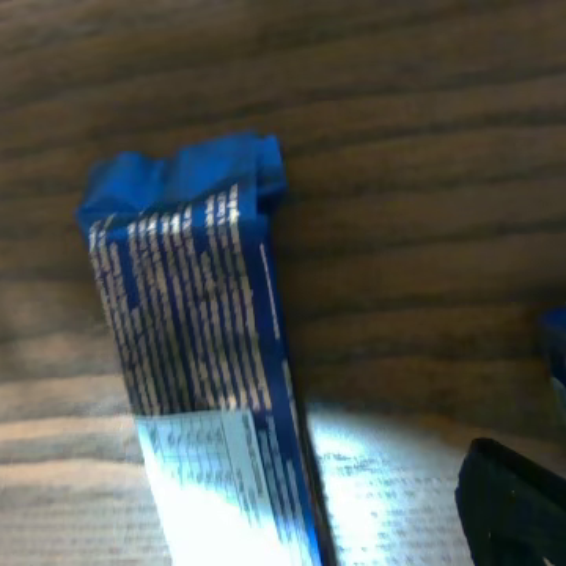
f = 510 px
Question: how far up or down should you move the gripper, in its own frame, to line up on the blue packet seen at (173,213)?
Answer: Shift 4.5 centimetres up.

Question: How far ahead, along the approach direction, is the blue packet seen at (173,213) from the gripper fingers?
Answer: That'd be 1.3 centimetres.

